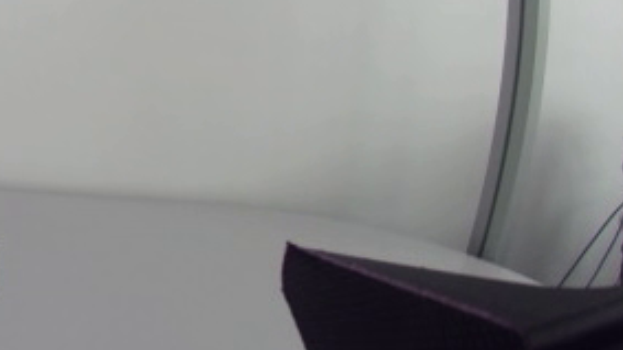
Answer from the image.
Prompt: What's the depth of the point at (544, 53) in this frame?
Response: Close to 66.4 cm.

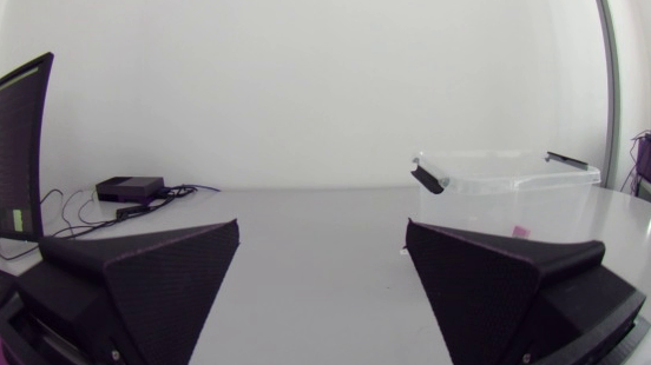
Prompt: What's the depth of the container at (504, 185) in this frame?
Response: Close to 23.5 cm.

